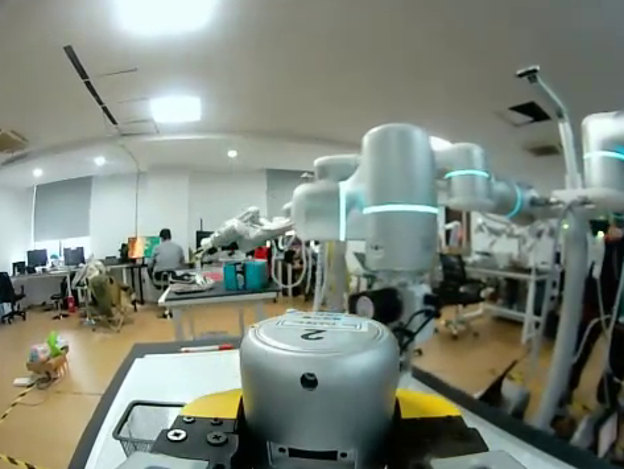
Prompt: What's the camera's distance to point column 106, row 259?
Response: Roughly 399.1 cm.

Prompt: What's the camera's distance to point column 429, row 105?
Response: Roughly 281.3 cm.

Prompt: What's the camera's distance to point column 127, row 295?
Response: Roughly 315.3 cm.

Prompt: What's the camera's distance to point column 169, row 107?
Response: Roughly 269.4 cm.

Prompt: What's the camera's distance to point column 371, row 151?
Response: Roughly 33.8 cm.

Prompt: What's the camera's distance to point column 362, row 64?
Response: Roughly 219.7 cm.

